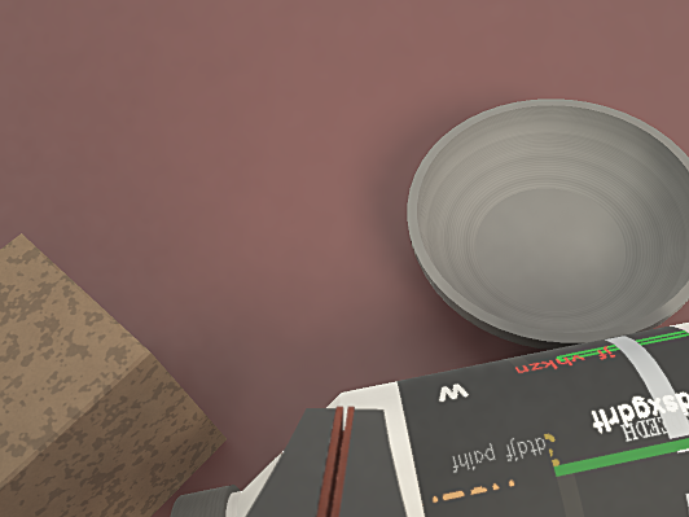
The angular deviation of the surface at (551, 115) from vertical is 10 degrees.
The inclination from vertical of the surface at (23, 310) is 90 degrees.
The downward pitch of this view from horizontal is 55 degrees.
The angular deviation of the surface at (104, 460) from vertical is 0 degrees.
